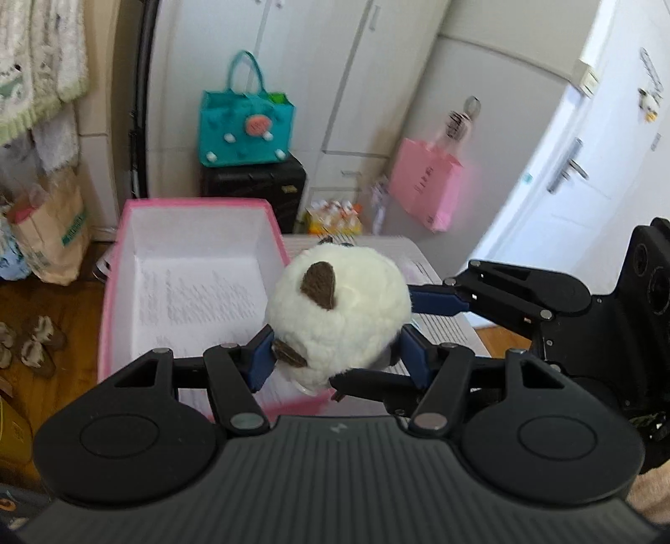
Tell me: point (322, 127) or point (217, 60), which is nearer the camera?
point (217, 60)
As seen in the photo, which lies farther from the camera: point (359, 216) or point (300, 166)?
point (359, 216)
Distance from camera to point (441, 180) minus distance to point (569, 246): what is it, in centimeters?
-15.5 centimeters
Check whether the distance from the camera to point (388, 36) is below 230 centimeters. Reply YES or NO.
YES
